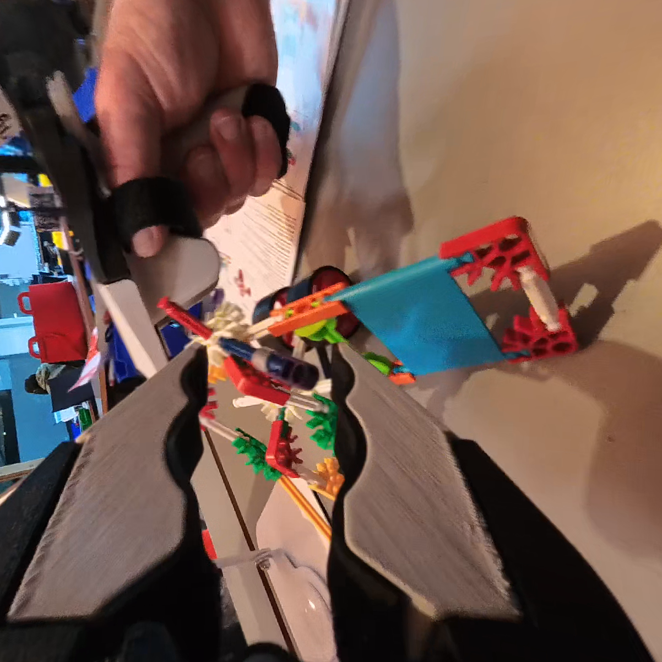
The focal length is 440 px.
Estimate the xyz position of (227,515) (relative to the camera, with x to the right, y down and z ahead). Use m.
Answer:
(-0.139, 0.246, 0.538)

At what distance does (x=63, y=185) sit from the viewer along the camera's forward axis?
18.0 cm

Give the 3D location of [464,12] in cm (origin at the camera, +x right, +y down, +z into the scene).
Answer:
(4.8, -12.1, 20.5)

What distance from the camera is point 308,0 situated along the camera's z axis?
0.28 metres

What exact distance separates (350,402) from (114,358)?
485 millimetres

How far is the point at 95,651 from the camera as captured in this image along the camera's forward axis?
0.05 m

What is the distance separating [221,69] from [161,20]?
3.6cm

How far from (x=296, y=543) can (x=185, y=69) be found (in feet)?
1.13

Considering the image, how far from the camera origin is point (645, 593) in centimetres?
15.7

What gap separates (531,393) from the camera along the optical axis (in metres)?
0.19

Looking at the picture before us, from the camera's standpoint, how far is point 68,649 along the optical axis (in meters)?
0.05

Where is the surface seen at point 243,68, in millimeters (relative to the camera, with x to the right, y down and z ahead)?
(-46, -123, 232)

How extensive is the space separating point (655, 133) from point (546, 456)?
0.11 meters

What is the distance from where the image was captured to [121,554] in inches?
2.39

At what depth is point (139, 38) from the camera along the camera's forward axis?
195mm

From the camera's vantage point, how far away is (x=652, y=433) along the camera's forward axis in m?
0.15
